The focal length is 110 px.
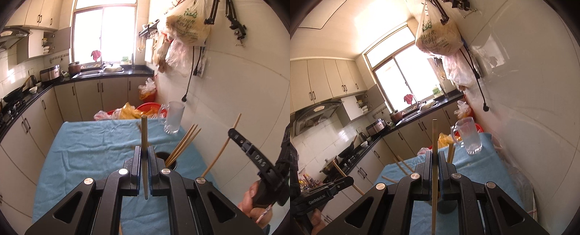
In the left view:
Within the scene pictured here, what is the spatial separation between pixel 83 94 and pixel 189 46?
54.37 inches

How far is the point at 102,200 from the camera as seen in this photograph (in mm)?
47

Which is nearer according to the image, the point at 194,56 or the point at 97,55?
the point at 194,56

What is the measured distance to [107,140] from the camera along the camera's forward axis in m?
0.493

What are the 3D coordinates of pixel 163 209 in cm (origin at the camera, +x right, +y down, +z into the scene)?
(5.6, 28.0, 25.7)

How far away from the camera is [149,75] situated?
1.419m

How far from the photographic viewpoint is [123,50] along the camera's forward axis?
1682mm

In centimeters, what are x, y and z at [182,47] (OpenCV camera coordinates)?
(23.6, -44.2, 58.5)

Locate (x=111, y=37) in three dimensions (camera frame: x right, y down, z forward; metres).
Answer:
(-0.573, -1.372, 1.507)

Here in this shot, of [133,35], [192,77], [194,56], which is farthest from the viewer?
[133,35]

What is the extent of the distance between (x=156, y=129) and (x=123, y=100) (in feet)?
3.467

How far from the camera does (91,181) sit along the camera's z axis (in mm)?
61

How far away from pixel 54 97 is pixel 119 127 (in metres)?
1.346

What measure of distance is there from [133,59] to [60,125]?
1.582m

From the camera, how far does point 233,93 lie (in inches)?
14.32

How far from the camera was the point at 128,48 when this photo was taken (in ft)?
5.499

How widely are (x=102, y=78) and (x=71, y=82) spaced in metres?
0.436

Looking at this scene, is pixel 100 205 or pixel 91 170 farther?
pixel 91 170

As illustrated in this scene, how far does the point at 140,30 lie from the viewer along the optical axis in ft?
4.802

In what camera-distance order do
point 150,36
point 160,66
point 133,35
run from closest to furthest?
point 160,66
point 150,36
point 133,35

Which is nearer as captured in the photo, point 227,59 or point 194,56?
point 227,59

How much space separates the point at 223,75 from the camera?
399 mm

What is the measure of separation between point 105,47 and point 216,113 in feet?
6.303
